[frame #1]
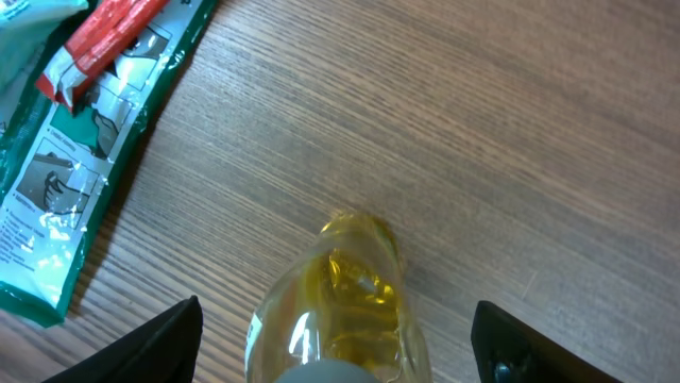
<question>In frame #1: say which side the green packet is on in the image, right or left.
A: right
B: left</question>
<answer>B</answer>
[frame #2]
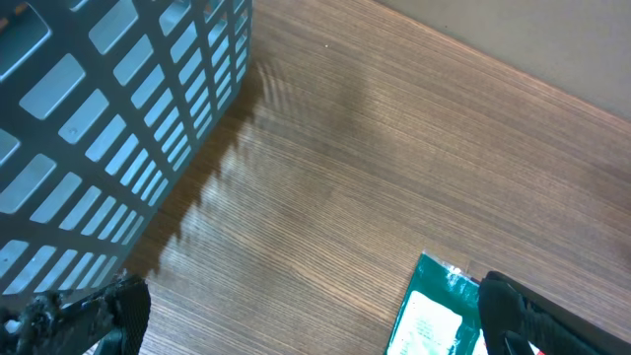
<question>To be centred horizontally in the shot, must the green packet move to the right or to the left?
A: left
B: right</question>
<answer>A</answer>
